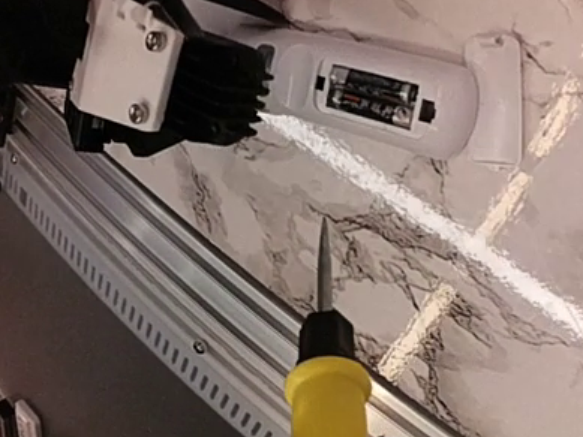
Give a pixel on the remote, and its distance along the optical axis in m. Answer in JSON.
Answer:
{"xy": [375, 107], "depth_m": 0.235}

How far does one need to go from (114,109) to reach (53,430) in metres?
0.58

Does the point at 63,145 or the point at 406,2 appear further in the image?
the point at 63,145

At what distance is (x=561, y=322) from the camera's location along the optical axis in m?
0.23

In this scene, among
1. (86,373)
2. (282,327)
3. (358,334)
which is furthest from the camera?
(86,373)

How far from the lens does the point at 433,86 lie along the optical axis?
0.22 m

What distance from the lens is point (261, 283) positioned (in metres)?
0.33

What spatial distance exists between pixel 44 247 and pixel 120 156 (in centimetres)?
17.0

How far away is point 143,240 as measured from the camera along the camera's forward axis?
382mm

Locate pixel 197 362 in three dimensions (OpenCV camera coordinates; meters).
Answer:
(-0.073, 0.111, 0.382)

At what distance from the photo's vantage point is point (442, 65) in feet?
0.73

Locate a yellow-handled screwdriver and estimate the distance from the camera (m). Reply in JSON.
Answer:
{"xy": [330, 428], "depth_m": 0.090}

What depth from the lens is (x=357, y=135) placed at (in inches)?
10.46

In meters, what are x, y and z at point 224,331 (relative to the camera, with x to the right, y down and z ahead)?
(-0.048, 0.080, 0.358)

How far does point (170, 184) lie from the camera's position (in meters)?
0.35

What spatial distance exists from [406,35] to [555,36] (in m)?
0.07

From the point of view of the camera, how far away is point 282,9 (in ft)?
0.89

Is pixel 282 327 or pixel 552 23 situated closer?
pixel 552 23

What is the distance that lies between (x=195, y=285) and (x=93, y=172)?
0.426 ft
